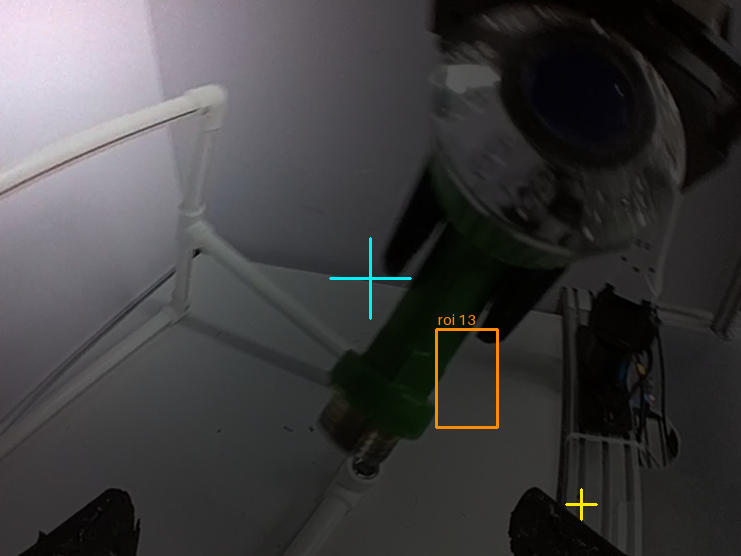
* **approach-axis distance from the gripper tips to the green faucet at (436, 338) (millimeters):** 26
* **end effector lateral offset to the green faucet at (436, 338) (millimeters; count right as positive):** 26
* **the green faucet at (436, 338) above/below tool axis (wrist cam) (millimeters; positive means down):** -32
